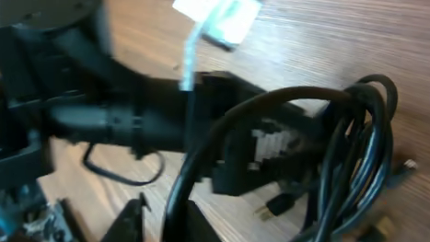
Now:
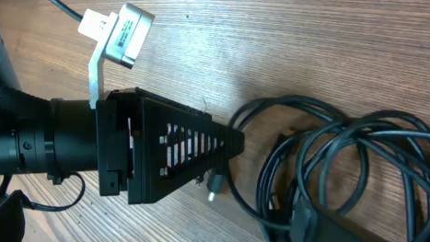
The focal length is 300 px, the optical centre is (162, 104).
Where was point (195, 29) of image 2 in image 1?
[290, 25]
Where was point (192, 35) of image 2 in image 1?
[286, 30]
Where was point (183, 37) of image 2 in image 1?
[274, 31]
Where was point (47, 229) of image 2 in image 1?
[104, 203]
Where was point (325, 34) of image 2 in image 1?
out of view
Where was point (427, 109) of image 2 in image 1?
out of view
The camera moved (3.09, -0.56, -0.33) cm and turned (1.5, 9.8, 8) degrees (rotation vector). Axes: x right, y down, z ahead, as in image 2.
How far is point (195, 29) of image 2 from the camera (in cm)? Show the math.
Same point in image 1: (290, 25)
Lens distortion: small
Corrected for the turn = (290, 25) rotated by (-1.5, -9.8, -8) degrees = (222, 25)
Shift in x = 222 − 195 = 27 px
Pixels from centre = 222 − 162 = 60 px
Depth = (focal length × move right − pixels from centre × move ahead) ÷ shift = (300 × 3.09 − 60 × (-0.33)) ÷ 27 = (927 − (-19.8)) ÷ 27 = 946.8 ÷ 27 = 35.1 cm
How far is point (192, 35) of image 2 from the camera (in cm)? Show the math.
Same point in image 1: (286, 30)
Lens distortion: small
Corrected for the turn = (286, 30) rotated by (-1.5, -9.8, -8) degrees = (219, 30)
Shift in x = 219 − 192 = 27 px
Pixels from centre = 219 − 162 = 57 px
Depth = (focal length × move right − pixels from centre × move ahead) ÷ shift = (300 × 3.09 − 57 × (-0.33)) ÷ 27 = (927 − (-18.81)) ÷ 27 = 945.81 ÷ 27 = 35.0 cm
